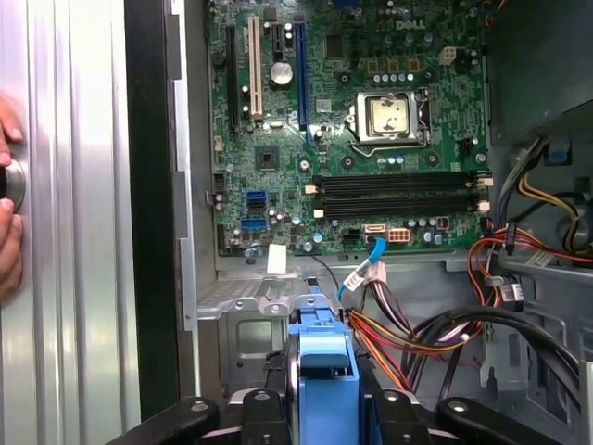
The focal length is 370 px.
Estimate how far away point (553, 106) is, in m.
0.251
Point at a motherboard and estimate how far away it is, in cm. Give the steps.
Position in the image: (348, 120)
Edges: (212, 128), (485, 123)
Span in pixels = √((485 - 212)² + (128 - 123)²) = 273 px
Physical span ≈ 24.3 cm
Depth = focal length · physical span / span in pixels = 370 · 24.3 / 273 = 32.9 cm
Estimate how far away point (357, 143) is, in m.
0.321
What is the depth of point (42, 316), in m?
0.341
